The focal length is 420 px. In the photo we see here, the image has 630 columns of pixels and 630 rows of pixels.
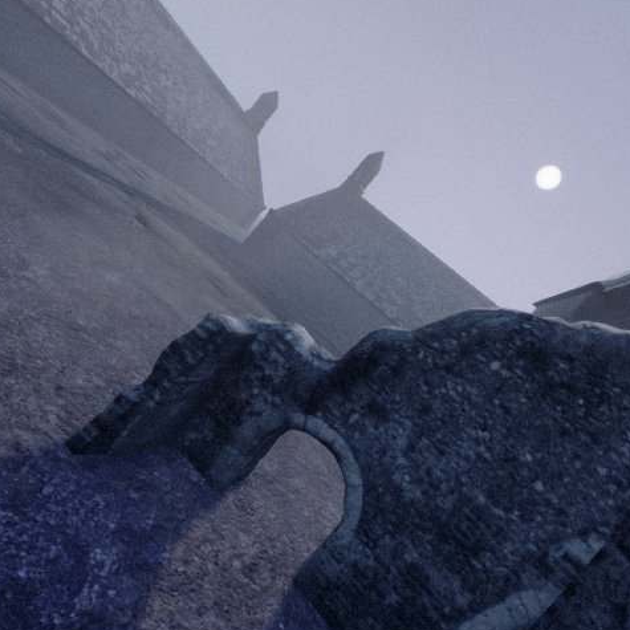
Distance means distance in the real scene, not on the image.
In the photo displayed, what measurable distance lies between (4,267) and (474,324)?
607cm

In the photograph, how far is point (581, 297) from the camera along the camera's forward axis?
12724 millimetres

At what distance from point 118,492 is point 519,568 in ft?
12.6

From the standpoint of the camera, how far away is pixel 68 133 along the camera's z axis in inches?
721

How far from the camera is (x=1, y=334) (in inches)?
189

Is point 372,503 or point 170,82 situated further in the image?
point 170,82

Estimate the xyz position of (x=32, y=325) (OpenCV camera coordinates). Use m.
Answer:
(-3.32, 0.12, 5.32)

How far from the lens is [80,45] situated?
22.1 m

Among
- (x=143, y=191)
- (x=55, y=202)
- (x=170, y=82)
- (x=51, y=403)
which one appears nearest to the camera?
(x=51, y=403)

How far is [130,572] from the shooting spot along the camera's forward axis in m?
3.47

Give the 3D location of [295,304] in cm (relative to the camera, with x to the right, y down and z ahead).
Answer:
(-101, -61, 2384)

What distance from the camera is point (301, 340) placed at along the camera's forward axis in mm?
5138

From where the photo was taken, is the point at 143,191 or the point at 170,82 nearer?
the point at 143,191

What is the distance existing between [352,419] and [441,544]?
1.51 meters

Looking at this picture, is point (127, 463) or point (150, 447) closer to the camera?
point (127, 463)

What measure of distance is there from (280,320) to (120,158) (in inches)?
542

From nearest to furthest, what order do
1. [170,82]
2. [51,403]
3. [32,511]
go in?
[32,511] → [51,403] → [170,82]

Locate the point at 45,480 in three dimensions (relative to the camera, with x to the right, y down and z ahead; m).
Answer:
(-2.17, 1.34, 3.66)

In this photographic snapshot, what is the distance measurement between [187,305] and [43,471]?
6615 millimetres

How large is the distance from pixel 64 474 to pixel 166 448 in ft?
4.36

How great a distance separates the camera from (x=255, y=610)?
3.96 meters

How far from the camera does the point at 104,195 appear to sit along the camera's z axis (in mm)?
13472

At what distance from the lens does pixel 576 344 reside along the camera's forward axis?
406 cm
